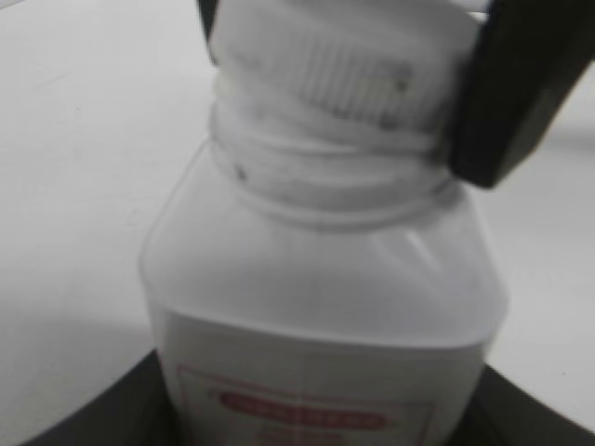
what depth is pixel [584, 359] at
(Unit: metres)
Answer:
0.164 m from the camera.
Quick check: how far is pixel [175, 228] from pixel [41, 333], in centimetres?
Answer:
It's about 6.4 cm.
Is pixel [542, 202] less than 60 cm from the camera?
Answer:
yes
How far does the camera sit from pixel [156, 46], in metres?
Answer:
It's about 0.368 m away.
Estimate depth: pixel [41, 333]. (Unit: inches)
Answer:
Pixel [41, 333] sits about 5.9 in away.
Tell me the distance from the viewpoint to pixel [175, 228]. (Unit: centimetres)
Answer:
The camera is 19.6 cm from pixel [175, 228].
